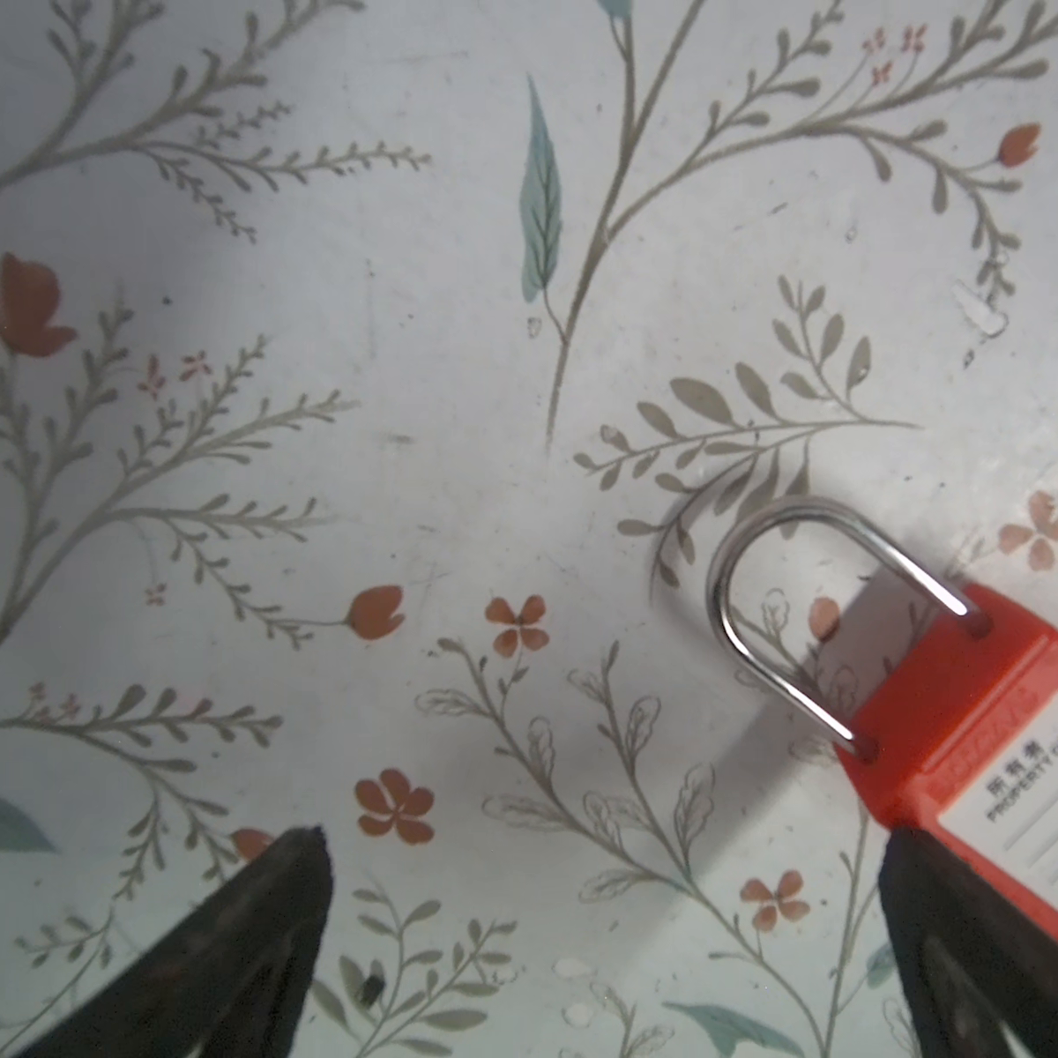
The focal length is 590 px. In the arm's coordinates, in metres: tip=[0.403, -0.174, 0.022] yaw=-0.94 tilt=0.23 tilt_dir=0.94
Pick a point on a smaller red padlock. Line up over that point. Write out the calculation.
Smaller red padlock: pixel (1003, 751)
Where the gripper would land: (606, 768)
Gap right in the picture ≈ 0.063 m
Gap up in the picture ≈ 0.018 m
Picture right, in the arm's axes = (cos(yaw), sin(yaw)) = (cos(-0.94), sin(-0.94)) = (0.590, -0.808)
Picture up, in the arm's axes = (-sin(yaw), cos(yaw)) = (0.808, 0.590)
Move = gap right * picture right + gap up * picture up = 0.063 * (0.590, -0.808) + 0.018 * (0.808, 0.590) = (0.052, -0.040) m
Goal = tip + move = (0.403, -0.174) + (0.052, -0.040) = (0.455, -0.214) m
Length of the move = sqrt(0.052^2 + (-0.040)^2) = 0.066 m
Lined up before moving (within 0.02 m)? 0.066 >= 0.02, so no
